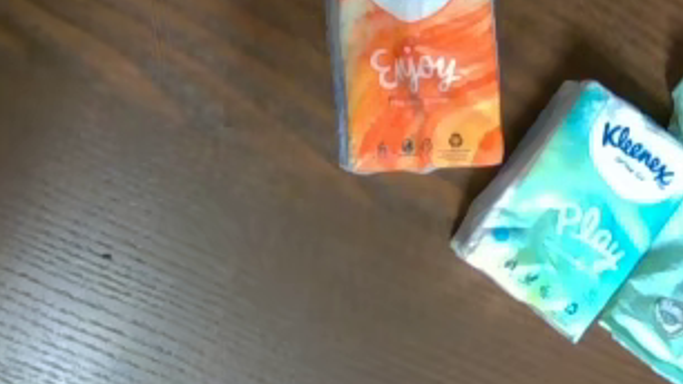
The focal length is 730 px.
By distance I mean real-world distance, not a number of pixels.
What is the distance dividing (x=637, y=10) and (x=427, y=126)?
10.0 cm

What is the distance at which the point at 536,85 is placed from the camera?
268 millimetres

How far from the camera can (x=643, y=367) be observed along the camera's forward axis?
28.8 centimetres

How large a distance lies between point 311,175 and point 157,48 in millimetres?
70

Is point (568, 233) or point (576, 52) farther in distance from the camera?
point (576, 52)

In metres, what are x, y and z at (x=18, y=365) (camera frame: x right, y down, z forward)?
(-0.116, 0.062, 0.255)

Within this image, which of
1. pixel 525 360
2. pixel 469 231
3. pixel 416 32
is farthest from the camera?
pixel 525 360

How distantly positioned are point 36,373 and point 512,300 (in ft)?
0.58

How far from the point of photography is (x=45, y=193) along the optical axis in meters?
0.25

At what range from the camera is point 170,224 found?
256 millimetres

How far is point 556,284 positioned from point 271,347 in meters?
0.10

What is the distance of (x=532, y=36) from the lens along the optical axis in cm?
26.6

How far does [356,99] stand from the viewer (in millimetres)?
230

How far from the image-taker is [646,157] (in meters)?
0.24

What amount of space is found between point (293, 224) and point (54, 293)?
0.291ft

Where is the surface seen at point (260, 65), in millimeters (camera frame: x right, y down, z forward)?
(-29, -44, 253)

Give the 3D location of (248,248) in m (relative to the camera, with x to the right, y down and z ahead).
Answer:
(-0.034, 0.020, 0.261)

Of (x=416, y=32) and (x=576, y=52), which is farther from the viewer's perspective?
(x=576, y=52)

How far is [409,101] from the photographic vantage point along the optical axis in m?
0.23

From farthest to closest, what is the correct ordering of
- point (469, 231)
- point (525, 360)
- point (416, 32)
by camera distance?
1. point (525, 360)
2. point (469, 231)
3. point (416, 32)

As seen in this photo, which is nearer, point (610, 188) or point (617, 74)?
point (610, 188)

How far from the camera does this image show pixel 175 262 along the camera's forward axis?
0.846 feet

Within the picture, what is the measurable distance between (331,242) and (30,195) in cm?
10.8
